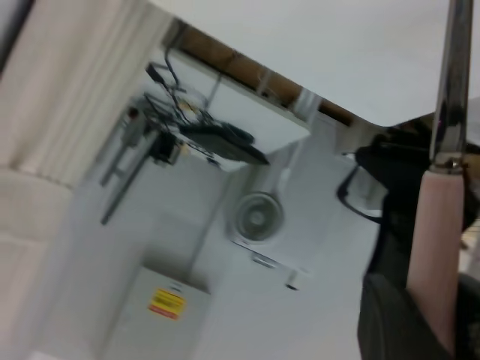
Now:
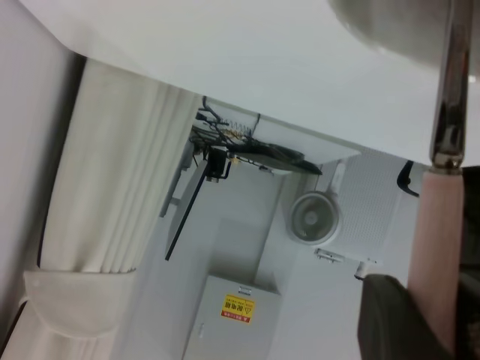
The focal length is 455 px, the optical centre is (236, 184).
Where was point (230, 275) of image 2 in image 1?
[163, 270]
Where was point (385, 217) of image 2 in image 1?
[322, 228]
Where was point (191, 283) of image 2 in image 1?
[122, 273]
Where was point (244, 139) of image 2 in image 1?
[198, 114]
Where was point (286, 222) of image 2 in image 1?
[227, 223]
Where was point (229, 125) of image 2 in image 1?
[186, 93]
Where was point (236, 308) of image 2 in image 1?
[165, 304]
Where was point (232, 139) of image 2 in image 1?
[185, 115]
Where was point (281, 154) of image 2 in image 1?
[233, 136]
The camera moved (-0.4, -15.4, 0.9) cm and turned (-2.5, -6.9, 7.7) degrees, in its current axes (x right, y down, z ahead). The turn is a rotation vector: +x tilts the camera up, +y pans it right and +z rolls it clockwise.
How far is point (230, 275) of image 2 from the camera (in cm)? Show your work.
Match in image 1: (163, 270)
Lens distortion: small
With the camera's turn undone = (163, 270) rotated by (2.5, 6.9, -7.7) degrees = (229, 254)
Disparity in y = 254 - 275 = -21 px
Pixels from centre = 254 - 184 = 70 px
Depth = (focal length * move down - pixels from centre * move ahead) / disparity = (455 * (-15.4) - 70 * 0.9) / (-21) = (-7007 - 63) / (-21) = -7070 / (-21) = 336.7 cm
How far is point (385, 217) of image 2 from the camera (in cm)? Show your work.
Match in image 1: (322, 228)
Lens distortion: small
With the camera's turn undone = (322, 228) rotated by (2.5, 6.9, -7.7) degrees = (384, 193)
Disparity in y = 193 - 217 = -24 px
Pixels from centre = 193 - 184 = 9 px
Depth = (focal length * move down - pixels from centre * move ahead) / disparity = (455 * (-15.4) - 9 * 0.9) / (-24) = (-7007 - 8.1) / (-24) = -7015.1 / (-24) = 292.3 cm
